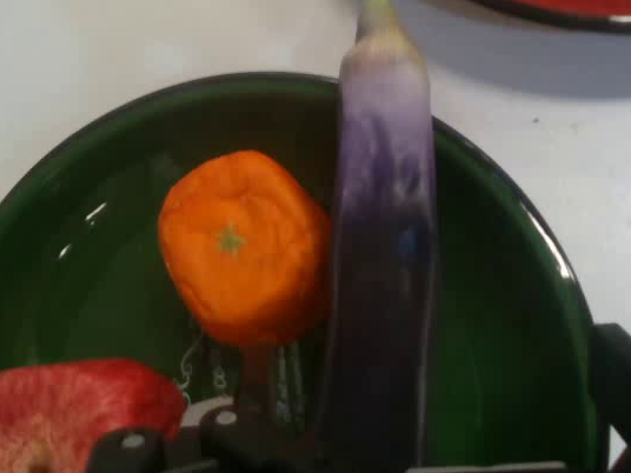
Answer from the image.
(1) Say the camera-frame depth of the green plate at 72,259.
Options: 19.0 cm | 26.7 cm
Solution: 26.7 cm
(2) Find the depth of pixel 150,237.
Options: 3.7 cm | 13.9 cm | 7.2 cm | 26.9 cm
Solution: 26.9 cm
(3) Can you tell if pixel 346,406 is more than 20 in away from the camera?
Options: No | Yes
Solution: No
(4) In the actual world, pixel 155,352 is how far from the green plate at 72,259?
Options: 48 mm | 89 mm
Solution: 48 mm
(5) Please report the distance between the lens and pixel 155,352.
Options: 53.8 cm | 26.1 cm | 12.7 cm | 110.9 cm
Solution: 26.1 cm
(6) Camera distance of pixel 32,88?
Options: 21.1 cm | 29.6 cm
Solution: 29.6 cm
